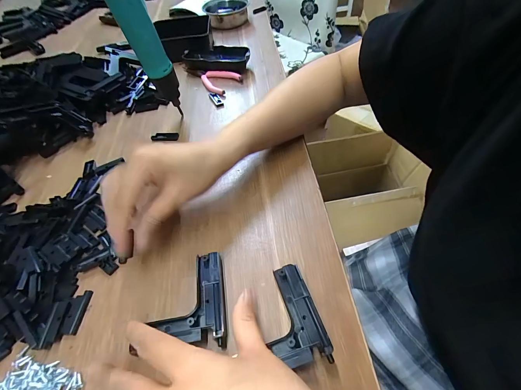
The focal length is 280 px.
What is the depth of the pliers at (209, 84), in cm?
45.8
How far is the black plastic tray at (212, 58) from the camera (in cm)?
47.2
